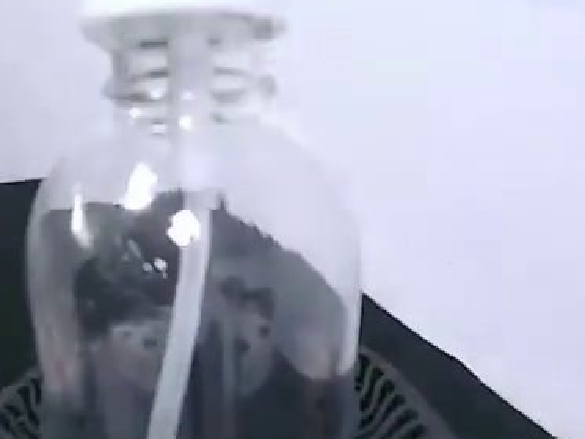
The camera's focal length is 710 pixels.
distance camera to pixel x=516, y=326	45.5 cm
pixel x=475, y=138 camera range	45.9 cm
shallower of pixel x=27, y=50 and pixel x=402, y=304	Pixel x=402, y=304
pixel x=312, y=18 / pixel x=27, y=50 distance	42.4 cm
farther object (pixel x=312, y=18 | pixel x=516, y=49)	Pixel x=312, y=18
pixel x=516, y=326 → pixel x=516, y=49 length	16.9 cm
spatial distance pixel x=402, y=304 to pixel x=510, y=192	11.0 cm
